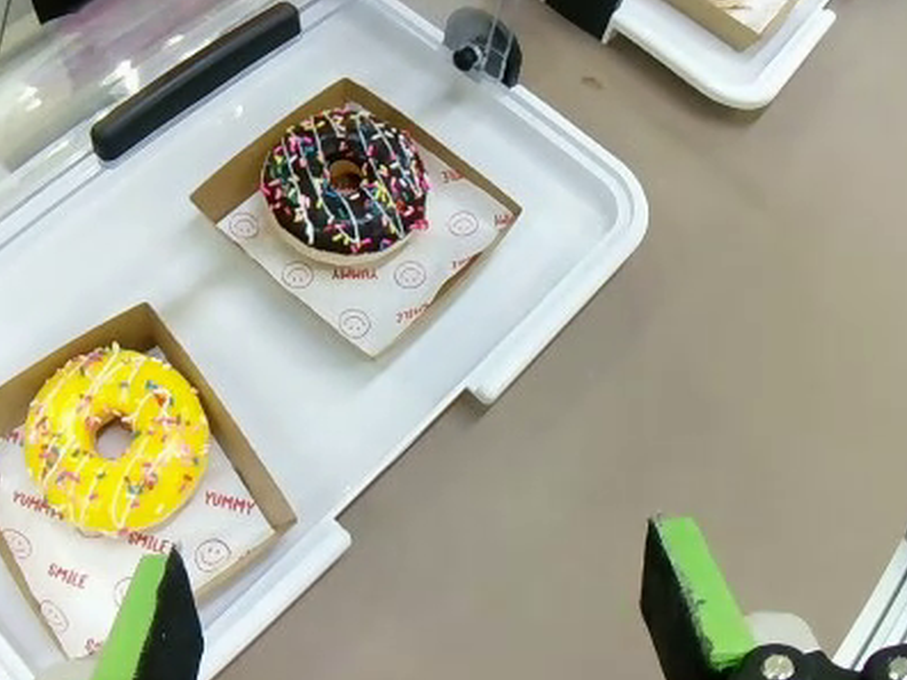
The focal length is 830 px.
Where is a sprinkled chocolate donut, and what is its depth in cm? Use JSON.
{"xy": [346, 184], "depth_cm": 46.0}
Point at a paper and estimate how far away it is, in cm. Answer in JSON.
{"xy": [374, 301], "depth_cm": 46.5}
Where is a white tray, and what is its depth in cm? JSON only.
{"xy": [328, 413], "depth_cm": 43.4}
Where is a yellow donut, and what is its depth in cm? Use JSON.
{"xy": [138, 488], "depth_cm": 37.3}
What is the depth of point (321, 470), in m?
0.419
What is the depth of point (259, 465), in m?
0.387
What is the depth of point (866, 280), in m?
0.515
